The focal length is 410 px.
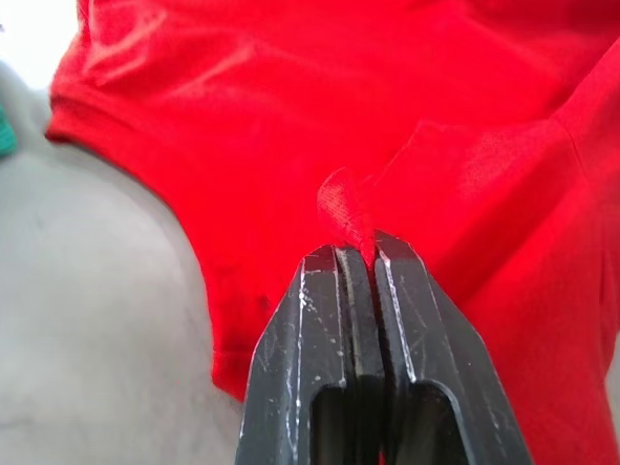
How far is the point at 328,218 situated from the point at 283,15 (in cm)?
12.1

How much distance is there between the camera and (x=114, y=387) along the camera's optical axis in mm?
119

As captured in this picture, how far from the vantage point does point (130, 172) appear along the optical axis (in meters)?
0.147

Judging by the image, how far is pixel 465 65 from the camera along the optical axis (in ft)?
0.567

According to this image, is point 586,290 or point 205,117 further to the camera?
point 205,117

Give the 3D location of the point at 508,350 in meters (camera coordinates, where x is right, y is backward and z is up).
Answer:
(0.049, -0.100, -0.029)

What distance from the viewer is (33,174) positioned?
0.159 m

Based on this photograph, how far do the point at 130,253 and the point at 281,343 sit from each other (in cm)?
9.9

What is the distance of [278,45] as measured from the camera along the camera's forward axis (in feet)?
0.566

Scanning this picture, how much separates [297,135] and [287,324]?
9.8 cm

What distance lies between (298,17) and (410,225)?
0.400ft

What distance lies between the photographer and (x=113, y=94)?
15.7 centimetres

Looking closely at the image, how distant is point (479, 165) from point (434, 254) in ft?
0.121

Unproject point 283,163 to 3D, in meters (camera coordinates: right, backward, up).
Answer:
(-0.009, -0.142, 0.024)

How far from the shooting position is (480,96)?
0.162 metres

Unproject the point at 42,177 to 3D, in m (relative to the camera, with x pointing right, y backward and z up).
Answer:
(-0.103, -0.158, 0.021)

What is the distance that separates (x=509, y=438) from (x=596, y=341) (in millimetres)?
76

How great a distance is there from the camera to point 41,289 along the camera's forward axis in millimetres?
134

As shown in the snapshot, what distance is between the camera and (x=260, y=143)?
0.485ft

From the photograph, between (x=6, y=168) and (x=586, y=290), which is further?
(x=6, y=168)
